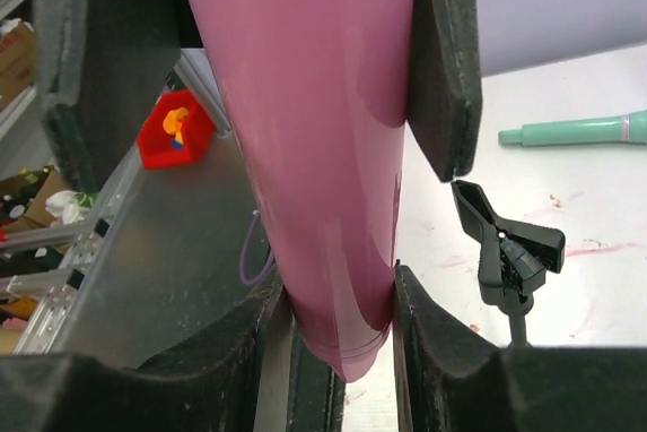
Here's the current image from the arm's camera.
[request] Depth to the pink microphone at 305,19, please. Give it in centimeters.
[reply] 6
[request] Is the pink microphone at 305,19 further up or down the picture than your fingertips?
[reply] up
